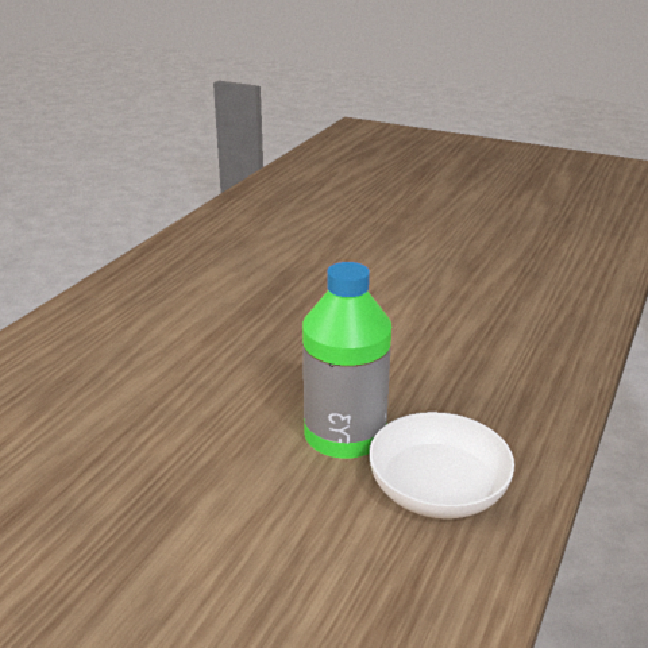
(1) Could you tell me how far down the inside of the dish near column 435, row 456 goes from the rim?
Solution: 2cm
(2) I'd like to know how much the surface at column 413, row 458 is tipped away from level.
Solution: 0°
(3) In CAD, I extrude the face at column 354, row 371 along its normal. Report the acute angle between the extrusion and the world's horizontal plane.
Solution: 0°
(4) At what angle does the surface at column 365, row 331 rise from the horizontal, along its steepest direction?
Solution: 55°
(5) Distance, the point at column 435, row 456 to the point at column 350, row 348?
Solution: 12cm
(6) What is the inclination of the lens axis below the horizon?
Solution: 31°
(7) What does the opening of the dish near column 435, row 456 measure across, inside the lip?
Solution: 10cm
